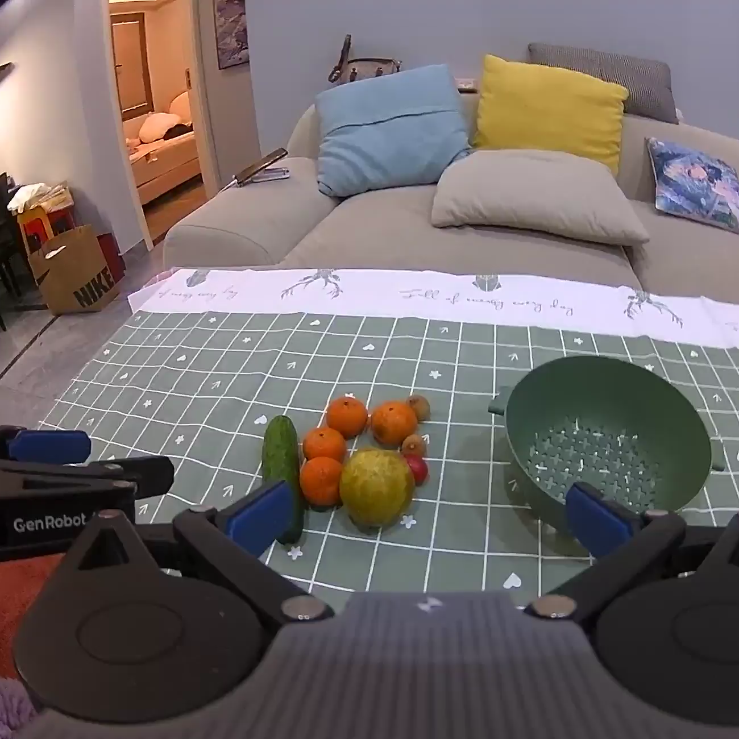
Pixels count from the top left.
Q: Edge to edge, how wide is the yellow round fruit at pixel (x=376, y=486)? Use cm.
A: Approximately 6.3 cm.
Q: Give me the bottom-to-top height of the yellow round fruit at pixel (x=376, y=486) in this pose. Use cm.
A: Approximately 6.1 cm.
